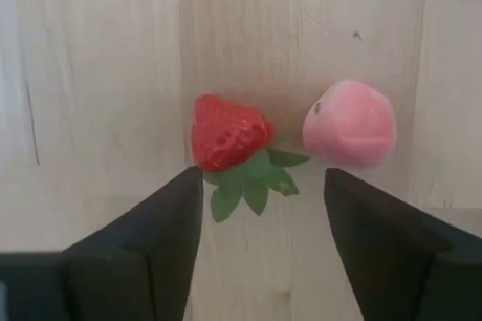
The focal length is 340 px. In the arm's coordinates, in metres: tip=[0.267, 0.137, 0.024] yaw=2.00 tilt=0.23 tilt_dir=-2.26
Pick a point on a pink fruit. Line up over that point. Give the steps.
Pink fruit: at (350, 123)
Where the gripper would land: (268, 167)
Gap right in the picture ≈ 0.027 m
Gap up in the picture ≈ 0.022 m
Picture right, in the arm's axes = (cos(yaw), sin(yaw)) = (cos(2.00), sin(2.00)) = (-0.416, 0.909)
Picture up, in the arm's axes = (-sin(yaw), cos(yaw)) = (-0.909, -0.416)
Move = gap right * picture right + gap up * picture up = 0.027 * (-0.416, 0.909) + 0.022 * (-0.909, -0.416) = (-0.031, 0.015) m
Goal = tip + move = (0.267, 0.137) + (-0.031, 0.015) = (0.236, 0.152) m
Distance to move = sqrt((-0.031)^2 + 0.015^2) = 0.034 m
Lined up already (within 0.02 m)? 0.034 >= 0.02, so no
